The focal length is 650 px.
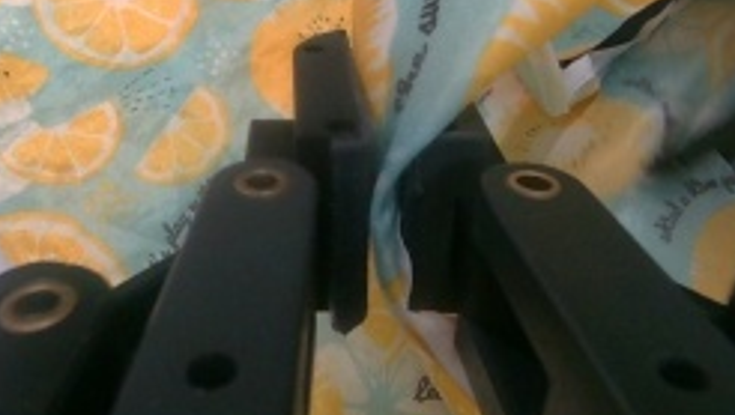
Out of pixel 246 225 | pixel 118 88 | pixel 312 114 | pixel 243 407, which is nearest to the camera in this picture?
pixel 243 407

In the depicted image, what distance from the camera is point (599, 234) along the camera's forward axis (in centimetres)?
7.4

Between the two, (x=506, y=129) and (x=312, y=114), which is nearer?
(x=312, y=114)

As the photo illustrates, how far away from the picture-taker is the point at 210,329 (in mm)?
58

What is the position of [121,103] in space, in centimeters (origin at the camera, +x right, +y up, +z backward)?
(-7.5, 3.2, -18.9)

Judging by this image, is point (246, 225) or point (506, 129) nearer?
point (246, 225)

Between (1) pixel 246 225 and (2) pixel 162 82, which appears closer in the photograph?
(1) pixel 246 225

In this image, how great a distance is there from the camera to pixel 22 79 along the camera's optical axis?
0.611 ft

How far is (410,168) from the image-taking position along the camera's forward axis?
0.093 meters

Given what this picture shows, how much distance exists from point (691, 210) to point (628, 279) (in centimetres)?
15.3

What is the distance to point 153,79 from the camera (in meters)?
0.193

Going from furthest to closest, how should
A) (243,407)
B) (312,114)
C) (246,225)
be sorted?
1. (312,114)
2. (246,225)
3. (243,407)

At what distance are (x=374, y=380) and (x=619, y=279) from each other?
0.398ft

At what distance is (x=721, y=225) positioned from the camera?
203 mm

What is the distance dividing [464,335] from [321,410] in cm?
9.7

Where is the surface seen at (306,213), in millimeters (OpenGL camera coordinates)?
(-7, -1, -77)

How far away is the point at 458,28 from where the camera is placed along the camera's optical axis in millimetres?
92

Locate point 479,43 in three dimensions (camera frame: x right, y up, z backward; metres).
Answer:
(0.016, 0.023, -0.091)

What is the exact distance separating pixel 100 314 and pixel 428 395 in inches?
5.14

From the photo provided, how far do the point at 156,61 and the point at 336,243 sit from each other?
13.0 cm

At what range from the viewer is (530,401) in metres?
0.077

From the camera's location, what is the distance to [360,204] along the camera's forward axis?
0.091m
